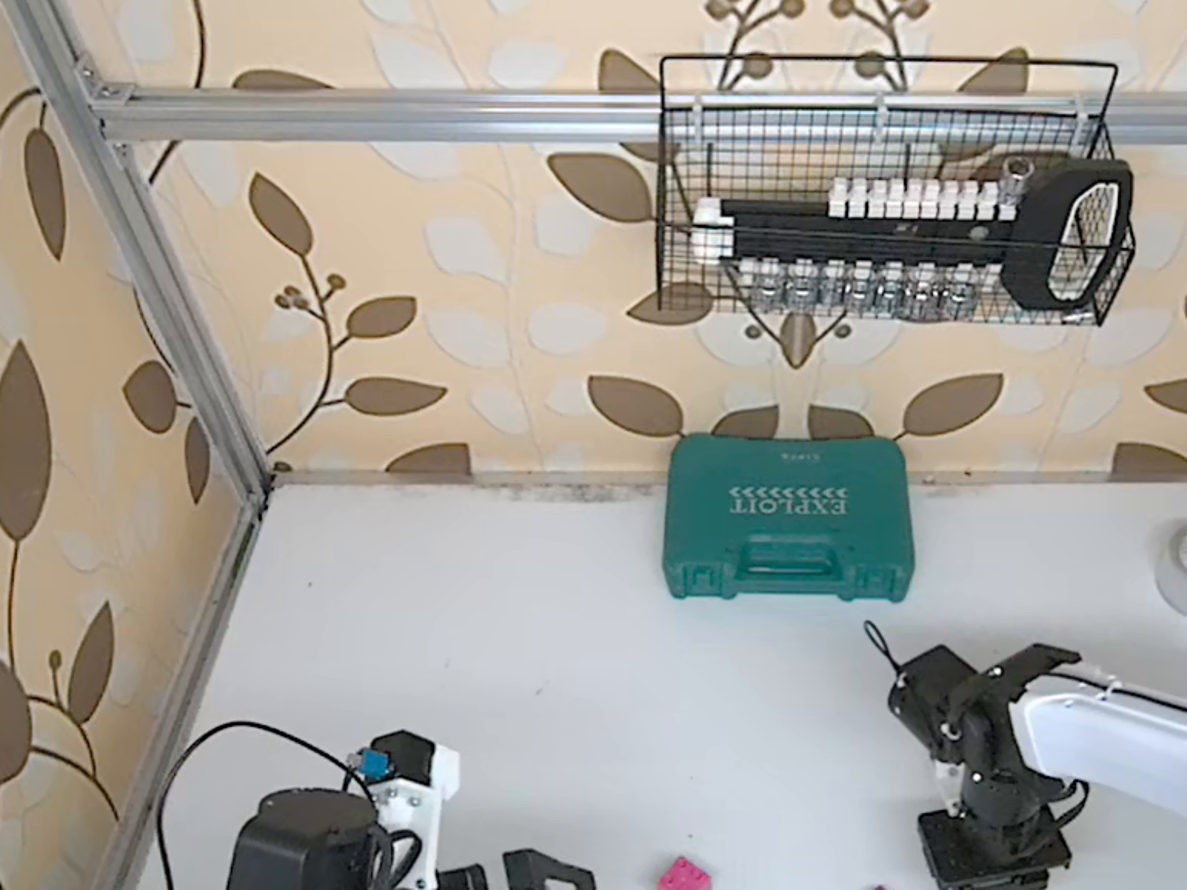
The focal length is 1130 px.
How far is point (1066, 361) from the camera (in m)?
1.141
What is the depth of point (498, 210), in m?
1.011
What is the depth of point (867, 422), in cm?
121.1
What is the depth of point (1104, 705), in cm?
64.8
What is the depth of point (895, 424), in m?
1.212
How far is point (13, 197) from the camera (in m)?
0.871
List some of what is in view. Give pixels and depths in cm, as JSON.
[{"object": "black white tool in basket", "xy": [1053, 233], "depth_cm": 84.8}, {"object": "green plastic tool case", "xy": [745, 518], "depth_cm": 114.1}]
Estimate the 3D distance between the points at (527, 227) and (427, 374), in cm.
20.9
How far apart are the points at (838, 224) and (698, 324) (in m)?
0.303
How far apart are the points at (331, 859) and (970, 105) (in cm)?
74.7
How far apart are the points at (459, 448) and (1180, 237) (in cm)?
75.4
